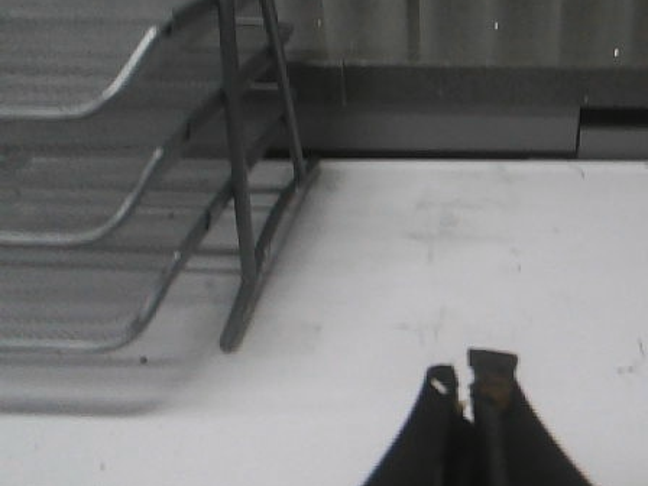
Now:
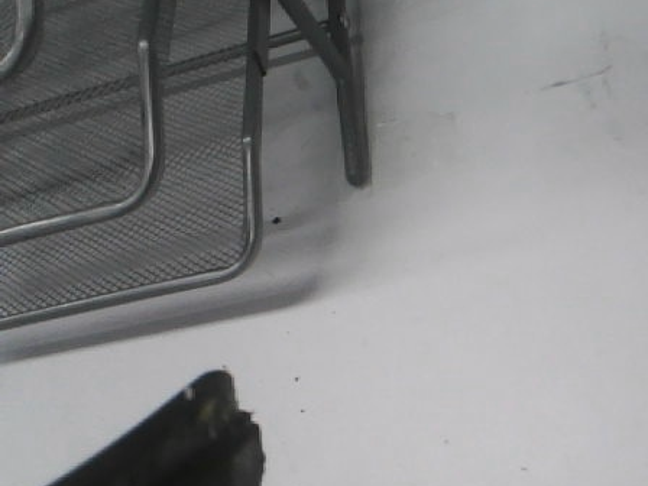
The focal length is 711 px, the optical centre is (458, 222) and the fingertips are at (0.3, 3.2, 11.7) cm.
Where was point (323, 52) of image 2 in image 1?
[245, 256]
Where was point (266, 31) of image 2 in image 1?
[208, 233]
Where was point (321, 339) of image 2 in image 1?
[140, 442]
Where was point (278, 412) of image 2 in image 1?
out of view
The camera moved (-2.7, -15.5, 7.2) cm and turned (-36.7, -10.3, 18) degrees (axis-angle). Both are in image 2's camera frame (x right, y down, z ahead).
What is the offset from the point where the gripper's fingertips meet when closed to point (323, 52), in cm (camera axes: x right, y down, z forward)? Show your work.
In image 1: (245, 256)
Lens distortion: small
Corrected for the turn = (245, 256) rotated by (36.7, 10.3, -18) degrees = (301, -181)
Shift in y = -181 − 52 = -233 px
Pixels from centre = -181 − 222 = -403 px
Depth = (focal length × move down − pixels from centre × move ahead) ÷ shift = (711 × (-15.5) − (-403) × 7.2) ÷ (-233) = (-11020.5 − (-2901.6)) ÷ (-233) = -8118.9 ÷ (-233) = 34.8 cm
Right of the camera = (x − centre x) × depth ÷ focal length = (323 − 458) × 34.8 ÷ 711 = -6.6 cm
Down from the camera = (y − centre y) × depth ÷ focal length = (52 − 222) × 34.8 ÷ 711 = -8.3 cm
From the fingertips = (right, down, depth) − fingertips = (-6.6, -8.3, 34.8) − (0.3, 3.2, 11.7) = (-6.9, -11.5, 23.1) cm
Is that point where the fingertips would close? no
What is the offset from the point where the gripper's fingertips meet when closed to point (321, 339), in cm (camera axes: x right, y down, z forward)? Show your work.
In image 1: (140, 442)
Lens distortion: small
Corrected for the turn = (140, 442) rotated by (36.7, 10.3, -18) degrees = (296, 41)
Shift in y = 41 − 339 = -298 px
Pixels from centre = 41 − 222 = -181 px
Depth = (focal length × move down − pixels from centre × move ahead) ÷ shift = (711 × (-15.5) − (-181) × 7.2) ÷ (-298) = (-11020.5 − (-1303.2)) ÷ (-298) = -9717.3 ÷ (-298) = 32.6 cm
Right of the camera = (x − centre x) × depth ÷ focal length = (321 − 458) × 32.6 ÷ 711 = -6.3 cm
Down from the camera = (y − centre y) × depth ÷ focal length = (339 − 222) × 32.6 ÷ 711 = 5.4 cm
From the fingertips = (right, down, depth) − fingertips = (-6.3, 5.4, 32.6) − (0.3, 3.2, 11.7) = (-6.6, 2.2, 20.9) cm
Is that point where the fingertips would close? no
